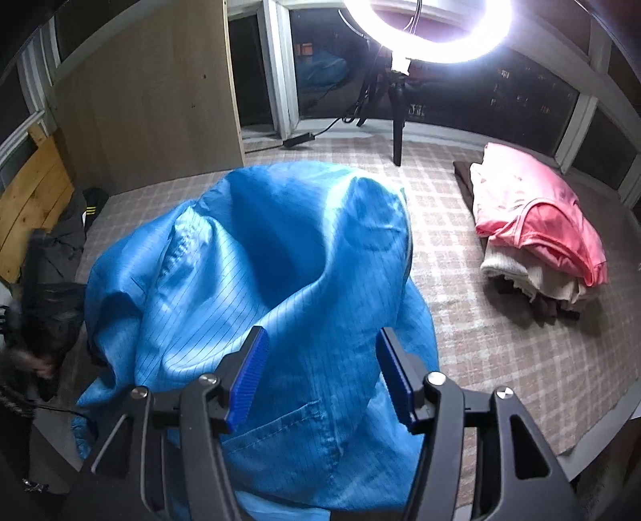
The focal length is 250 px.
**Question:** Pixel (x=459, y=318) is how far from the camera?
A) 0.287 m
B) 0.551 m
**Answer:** A

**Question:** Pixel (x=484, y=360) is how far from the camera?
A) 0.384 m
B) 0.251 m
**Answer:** B

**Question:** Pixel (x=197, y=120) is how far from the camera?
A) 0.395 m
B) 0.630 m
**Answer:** A

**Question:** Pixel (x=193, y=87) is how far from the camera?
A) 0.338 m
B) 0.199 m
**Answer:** A

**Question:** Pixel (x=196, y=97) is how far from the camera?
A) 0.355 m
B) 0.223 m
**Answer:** A

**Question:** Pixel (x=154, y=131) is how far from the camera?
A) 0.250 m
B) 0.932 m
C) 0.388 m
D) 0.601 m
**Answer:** C

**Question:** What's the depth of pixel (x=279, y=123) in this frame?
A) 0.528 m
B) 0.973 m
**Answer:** A

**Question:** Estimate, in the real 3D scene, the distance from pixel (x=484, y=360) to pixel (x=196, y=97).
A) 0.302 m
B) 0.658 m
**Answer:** B

